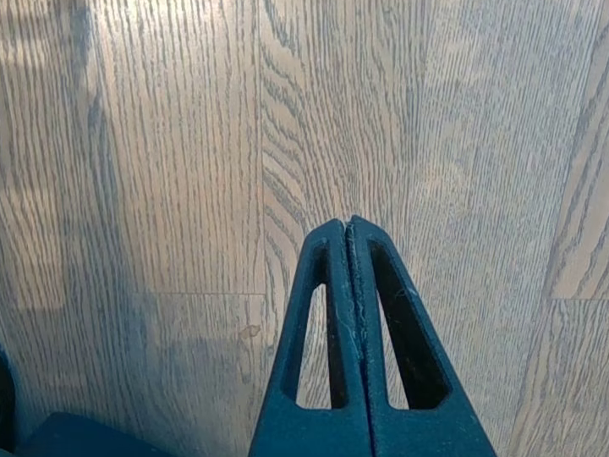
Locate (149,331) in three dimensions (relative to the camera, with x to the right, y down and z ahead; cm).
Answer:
(-14.8, 9.8, 51.2)

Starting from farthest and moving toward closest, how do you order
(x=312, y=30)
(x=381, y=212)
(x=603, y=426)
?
1. (x=603, y=426)
2. (x=381, y=212)
3. (x=312, y=30)

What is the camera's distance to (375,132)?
44.0 centimetres

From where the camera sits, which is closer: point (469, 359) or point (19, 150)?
point (19, 150)

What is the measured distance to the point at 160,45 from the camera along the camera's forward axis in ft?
1.386

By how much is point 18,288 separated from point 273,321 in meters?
0.239

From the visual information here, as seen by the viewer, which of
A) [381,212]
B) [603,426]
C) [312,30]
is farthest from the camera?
[603,426]

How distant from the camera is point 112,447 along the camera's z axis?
0.516m

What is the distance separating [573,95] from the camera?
425 millimetres

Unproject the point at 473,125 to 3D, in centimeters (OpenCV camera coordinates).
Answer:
(13.2, -8.0, 43.4)

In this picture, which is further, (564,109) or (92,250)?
(92,250)

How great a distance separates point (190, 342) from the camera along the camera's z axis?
20.26 inches

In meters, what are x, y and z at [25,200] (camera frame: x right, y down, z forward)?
(-0.241, -0.023, 0.470)

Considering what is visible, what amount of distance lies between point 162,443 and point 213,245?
0.771 ft

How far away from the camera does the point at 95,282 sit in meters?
0.496

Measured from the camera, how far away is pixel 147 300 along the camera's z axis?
501mm

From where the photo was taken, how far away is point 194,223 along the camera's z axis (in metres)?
0.473

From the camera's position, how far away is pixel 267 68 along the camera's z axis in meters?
0.426

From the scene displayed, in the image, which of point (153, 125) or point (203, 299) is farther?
point (203, 299)

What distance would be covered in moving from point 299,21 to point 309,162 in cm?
10.6

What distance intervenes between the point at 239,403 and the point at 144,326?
0.402 ft

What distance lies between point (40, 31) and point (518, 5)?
357 millimetres

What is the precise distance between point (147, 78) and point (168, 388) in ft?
0.971
